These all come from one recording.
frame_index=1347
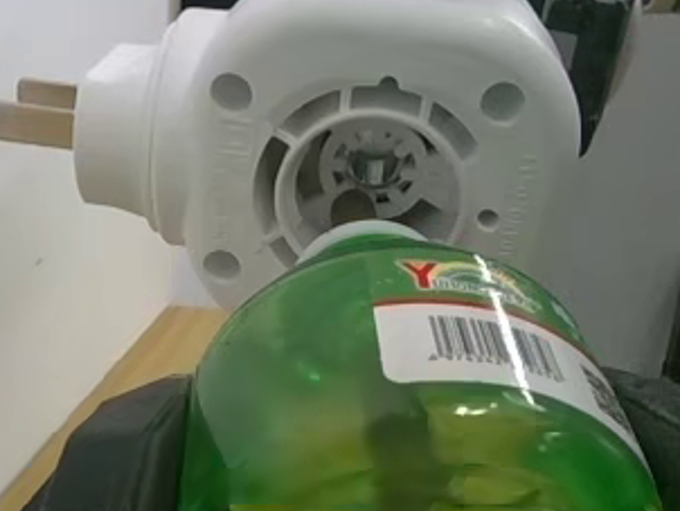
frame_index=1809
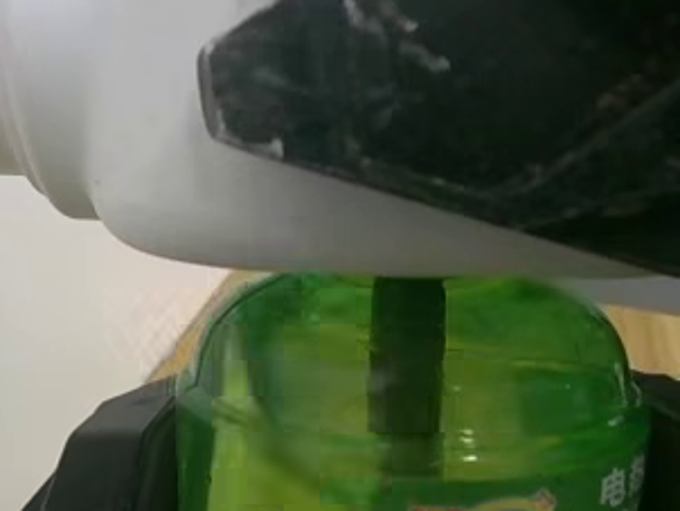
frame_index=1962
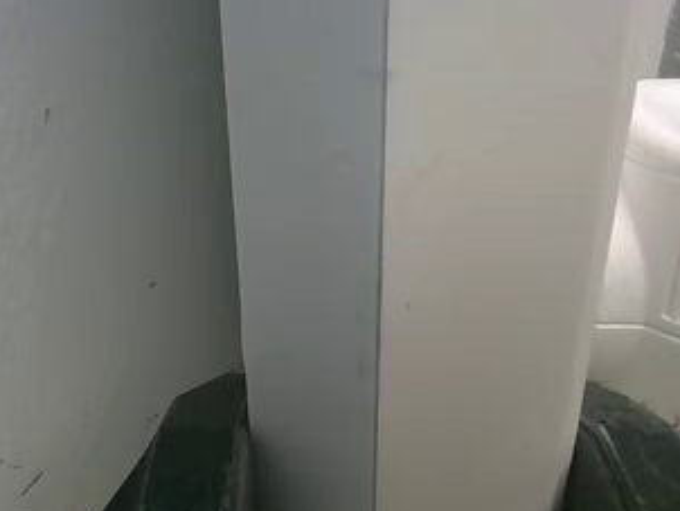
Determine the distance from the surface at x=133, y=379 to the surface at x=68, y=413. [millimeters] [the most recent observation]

around 10 mm

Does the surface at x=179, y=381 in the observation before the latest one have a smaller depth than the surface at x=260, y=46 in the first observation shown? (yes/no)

yes

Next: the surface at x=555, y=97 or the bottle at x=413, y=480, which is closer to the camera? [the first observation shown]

the bottle at x=413, y=480

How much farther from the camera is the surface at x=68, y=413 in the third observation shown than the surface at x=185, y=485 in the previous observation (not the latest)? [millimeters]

26 mm

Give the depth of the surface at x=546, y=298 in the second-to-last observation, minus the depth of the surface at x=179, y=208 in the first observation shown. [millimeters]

-64 mm

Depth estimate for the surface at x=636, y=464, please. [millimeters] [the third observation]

around 71 mm

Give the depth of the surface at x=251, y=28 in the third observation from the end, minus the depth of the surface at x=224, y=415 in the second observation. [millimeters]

50 mm

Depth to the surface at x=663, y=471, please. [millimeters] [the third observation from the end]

around 76 mm

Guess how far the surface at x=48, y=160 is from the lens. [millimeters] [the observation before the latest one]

around 63 mm

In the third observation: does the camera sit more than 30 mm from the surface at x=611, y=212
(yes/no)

yes

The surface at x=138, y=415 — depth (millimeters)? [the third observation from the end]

around 79 mm

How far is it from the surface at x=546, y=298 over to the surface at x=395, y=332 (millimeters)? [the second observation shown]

around 14 mm

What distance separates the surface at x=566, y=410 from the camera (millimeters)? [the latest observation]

around 72 mm

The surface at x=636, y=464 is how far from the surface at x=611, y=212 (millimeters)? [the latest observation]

around 21 mm

